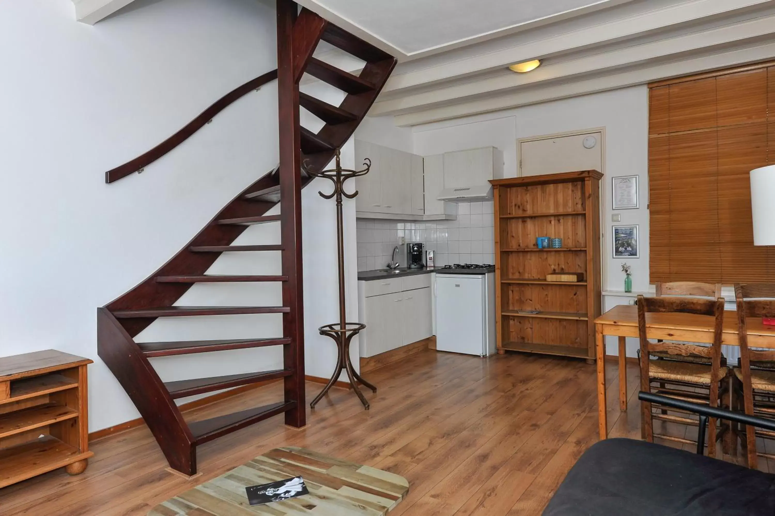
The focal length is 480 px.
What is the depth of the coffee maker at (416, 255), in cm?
595.3
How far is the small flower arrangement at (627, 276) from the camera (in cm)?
494.5
